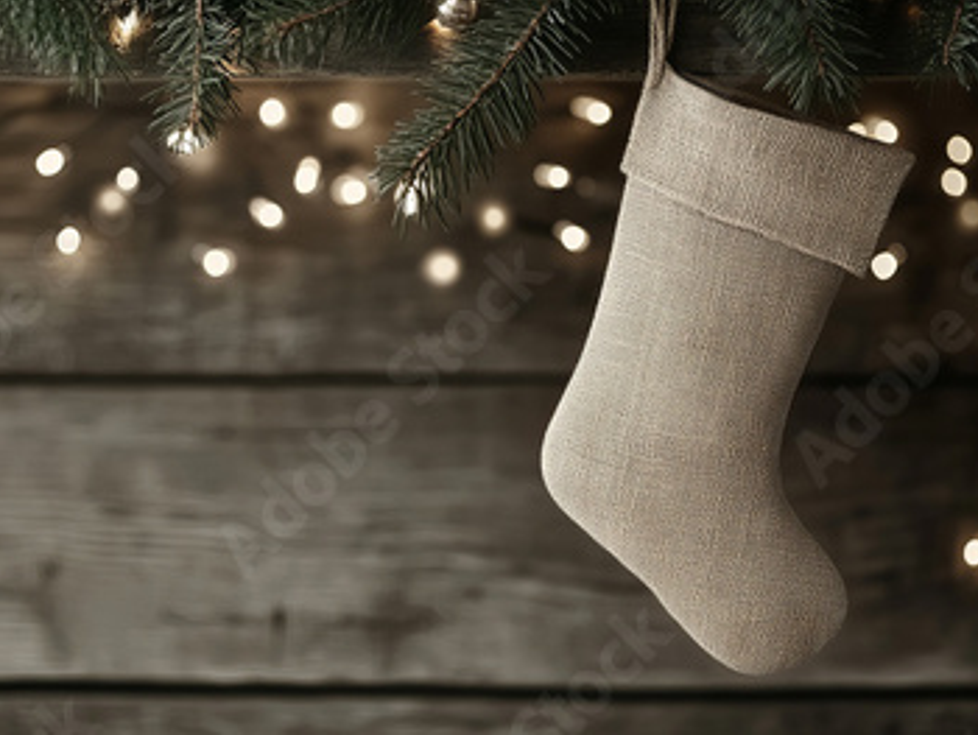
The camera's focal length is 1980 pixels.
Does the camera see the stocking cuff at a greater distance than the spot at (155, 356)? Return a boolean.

False

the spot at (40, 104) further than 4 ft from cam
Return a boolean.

True

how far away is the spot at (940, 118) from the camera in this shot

5.2 ft.

